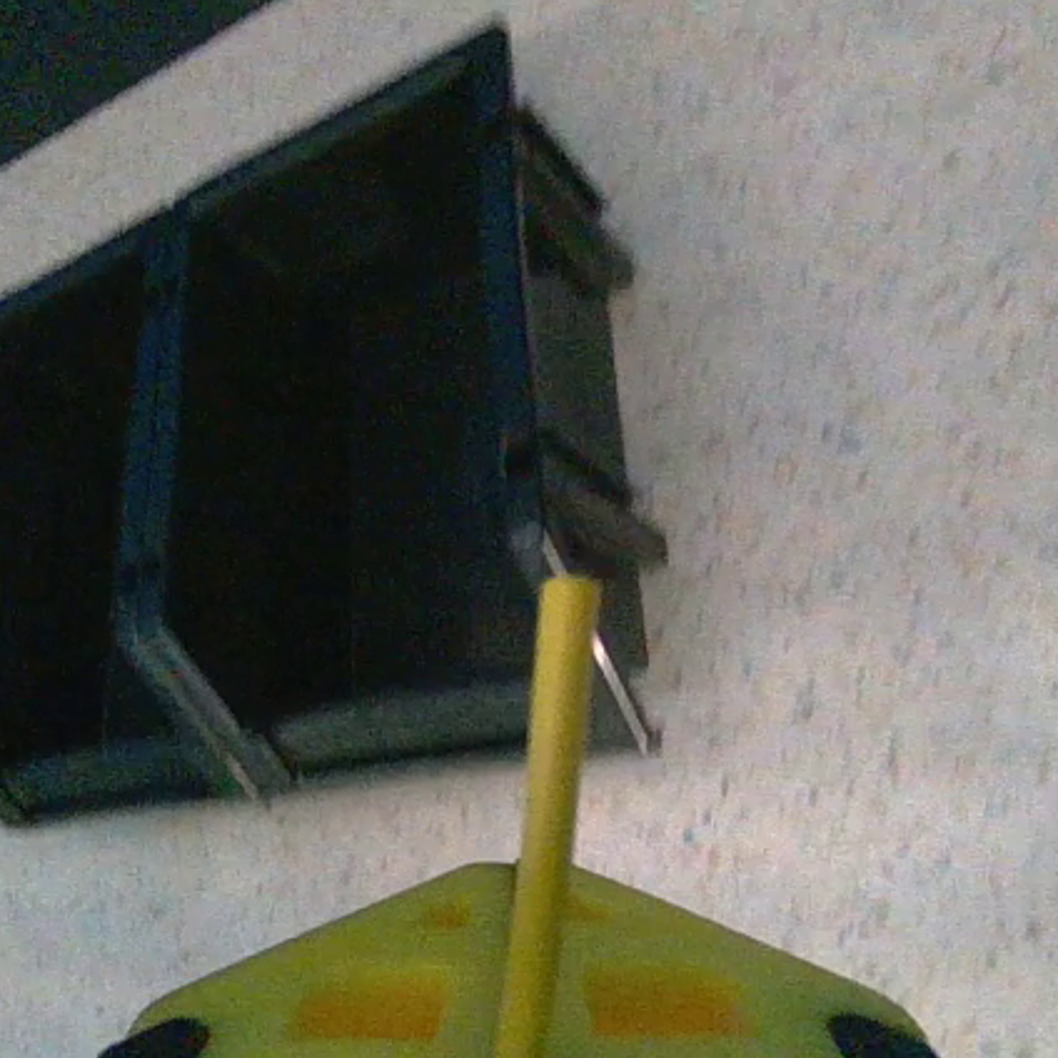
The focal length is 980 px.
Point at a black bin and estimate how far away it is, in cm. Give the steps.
Location: (260, 475)
Edges: (221, 174), (295, 781)
Size in the image = √((295 - 221)² + (781 - 174)²) = 611 px
Actual size ≈ 18.0 cm
Distance = focal length · actual size / size in the image = 980 · 18.0 / 611 = 28.9 cm
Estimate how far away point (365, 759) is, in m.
0.26
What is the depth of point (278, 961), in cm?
7.2
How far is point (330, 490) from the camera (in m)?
0.32
